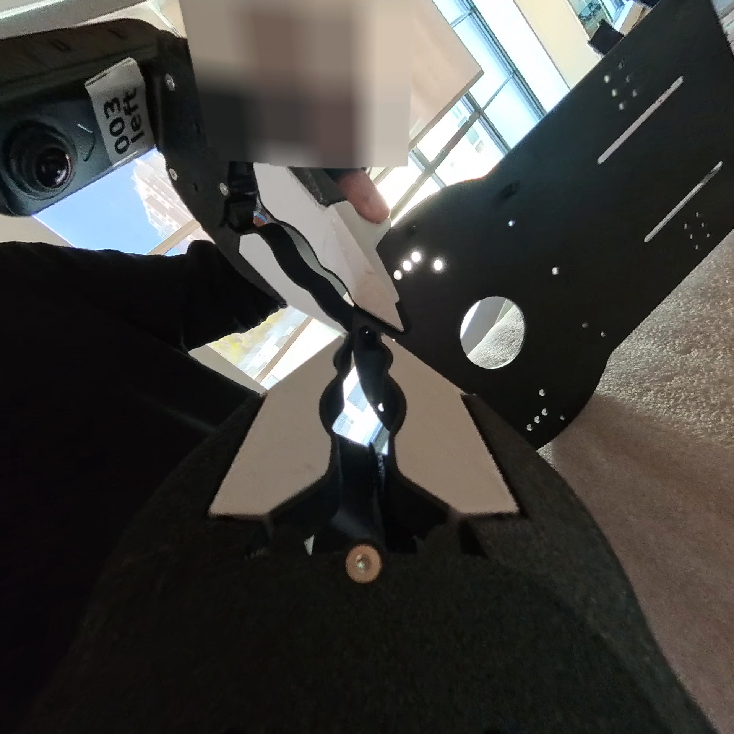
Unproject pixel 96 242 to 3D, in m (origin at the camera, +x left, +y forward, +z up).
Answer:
(1.440, 1.637, 0.659)

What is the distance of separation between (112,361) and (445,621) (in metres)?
0.351

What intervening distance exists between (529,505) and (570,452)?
0.143 metres

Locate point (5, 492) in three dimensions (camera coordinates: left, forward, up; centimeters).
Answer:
(22.7, 19.3, -7.9)

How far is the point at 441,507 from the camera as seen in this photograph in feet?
0.211

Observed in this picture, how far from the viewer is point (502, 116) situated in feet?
11.392

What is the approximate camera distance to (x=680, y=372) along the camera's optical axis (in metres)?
0.161

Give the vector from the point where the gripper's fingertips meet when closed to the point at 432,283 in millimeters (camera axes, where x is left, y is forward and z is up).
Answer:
(-34, 4, 27)

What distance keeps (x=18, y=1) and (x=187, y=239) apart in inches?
38.49

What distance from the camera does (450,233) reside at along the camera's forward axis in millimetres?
154

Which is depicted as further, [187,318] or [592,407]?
[187,318]

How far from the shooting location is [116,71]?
126mm

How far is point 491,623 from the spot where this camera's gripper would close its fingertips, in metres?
0.121

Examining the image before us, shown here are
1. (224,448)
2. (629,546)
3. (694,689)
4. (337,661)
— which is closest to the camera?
(337,661)

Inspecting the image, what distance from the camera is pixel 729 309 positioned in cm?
16.3

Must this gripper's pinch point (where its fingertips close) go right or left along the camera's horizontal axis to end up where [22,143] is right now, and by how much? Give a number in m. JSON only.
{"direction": "left", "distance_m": 0.118}

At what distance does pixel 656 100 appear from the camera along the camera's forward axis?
167 mm

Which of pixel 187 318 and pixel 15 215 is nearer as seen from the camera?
pixel 15 215

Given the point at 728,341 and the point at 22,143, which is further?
the point at 728,341

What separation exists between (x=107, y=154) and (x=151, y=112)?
0.105 feet

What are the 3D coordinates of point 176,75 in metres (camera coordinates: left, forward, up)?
(0.081, 0.130, 0.123)

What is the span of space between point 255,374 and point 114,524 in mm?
1696

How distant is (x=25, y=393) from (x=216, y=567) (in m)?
0.286

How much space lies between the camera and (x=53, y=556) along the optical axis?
0.193 meters

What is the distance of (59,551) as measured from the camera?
0.644 feet

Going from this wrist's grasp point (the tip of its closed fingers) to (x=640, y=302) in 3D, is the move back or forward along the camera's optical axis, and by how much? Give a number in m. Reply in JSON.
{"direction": "forward", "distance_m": 0.035}

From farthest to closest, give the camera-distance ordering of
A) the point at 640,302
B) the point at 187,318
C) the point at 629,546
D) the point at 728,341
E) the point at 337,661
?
the point at 187,318 > the point at 640,302 > the point at 728,341 > the point at 629,546 > the point at 337,661
